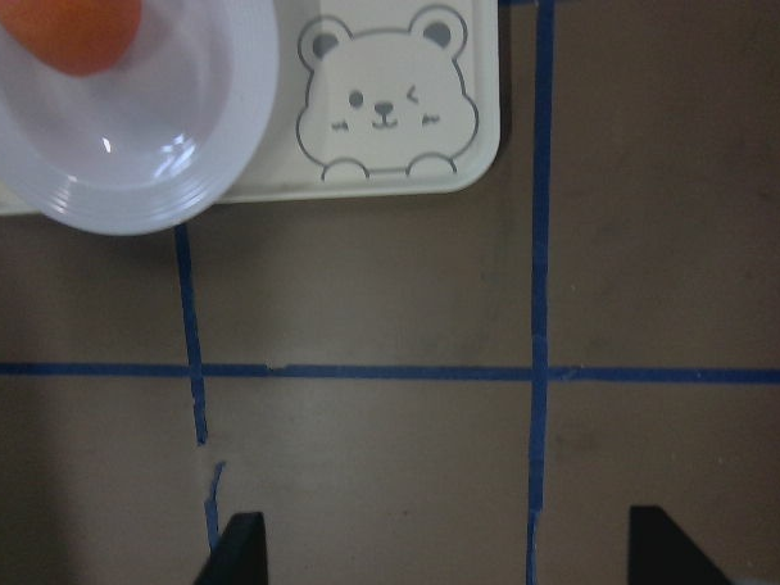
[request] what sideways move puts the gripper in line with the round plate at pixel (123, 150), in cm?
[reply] It comes to 20.1 cm to the left.
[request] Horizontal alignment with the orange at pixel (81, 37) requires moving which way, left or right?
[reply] I'm going with left.
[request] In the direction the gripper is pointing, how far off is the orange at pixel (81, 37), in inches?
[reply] About 7.6 in.
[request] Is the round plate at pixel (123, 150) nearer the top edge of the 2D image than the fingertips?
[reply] Yes.
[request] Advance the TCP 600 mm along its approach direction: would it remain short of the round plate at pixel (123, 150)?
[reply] No
